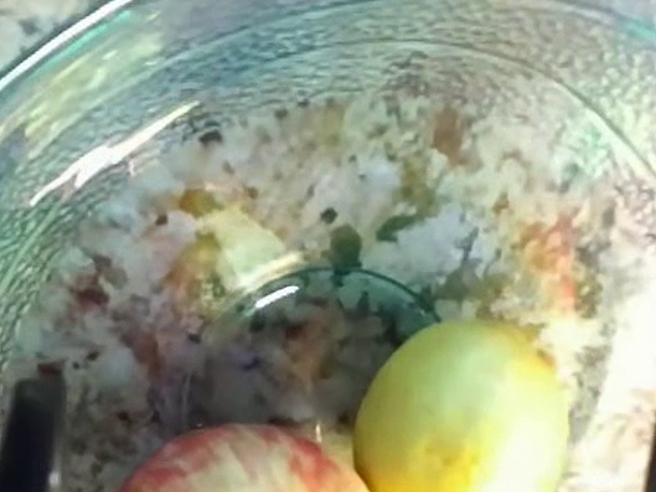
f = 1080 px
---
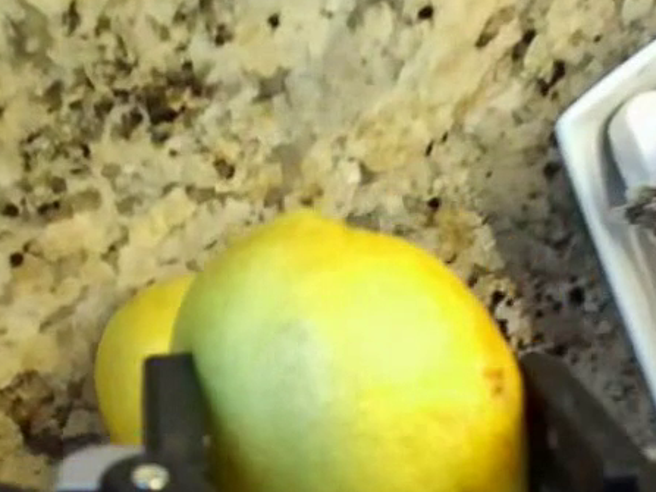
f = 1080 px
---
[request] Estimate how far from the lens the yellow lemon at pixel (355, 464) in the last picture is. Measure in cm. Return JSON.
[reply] {"result_cm": 15.1}
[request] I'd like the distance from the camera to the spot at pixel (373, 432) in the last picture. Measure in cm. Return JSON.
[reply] {"result_cm": 15.2}
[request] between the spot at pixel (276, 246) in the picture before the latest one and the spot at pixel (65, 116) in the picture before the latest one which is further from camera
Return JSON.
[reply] {"result": "spot at pixel (276, 246) in the picture before the latest one"}
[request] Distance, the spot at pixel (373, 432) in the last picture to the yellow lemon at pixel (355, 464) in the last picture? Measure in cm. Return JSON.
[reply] {"result_cm": 0.5}
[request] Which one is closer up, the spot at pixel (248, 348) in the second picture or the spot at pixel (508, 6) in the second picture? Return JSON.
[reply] {"result": "spot at pixel (248, 348) in the second picture"}
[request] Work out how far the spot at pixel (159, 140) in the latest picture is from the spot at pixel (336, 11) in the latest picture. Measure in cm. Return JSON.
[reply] {"result_cm": 6.5}
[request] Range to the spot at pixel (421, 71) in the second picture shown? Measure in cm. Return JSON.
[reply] {"result_cm": 34.5}
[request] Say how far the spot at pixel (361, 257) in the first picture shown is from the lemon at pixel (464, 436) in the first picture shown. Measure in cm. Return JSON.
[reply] {"result_cm": 6.7}
